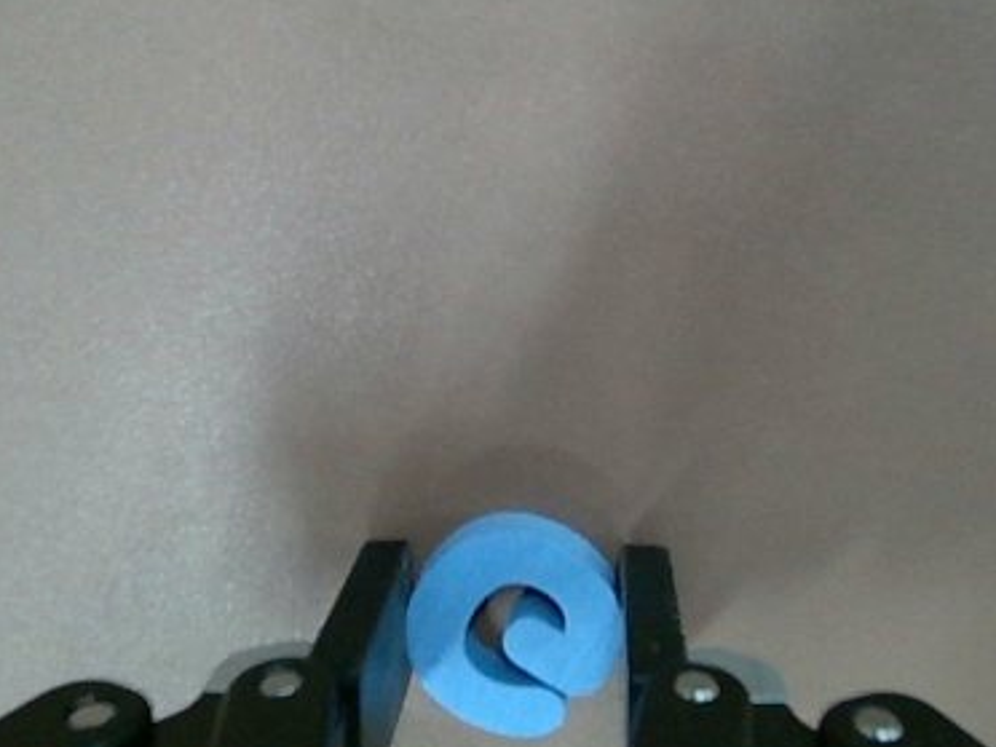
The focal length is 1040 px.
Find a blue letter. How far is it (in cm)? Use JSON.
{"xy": [515, 625], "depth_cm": 14.9}
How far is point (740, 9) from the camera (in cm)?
14.7
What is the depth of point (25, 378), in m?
0.152
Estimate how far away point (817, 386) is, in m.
0.154
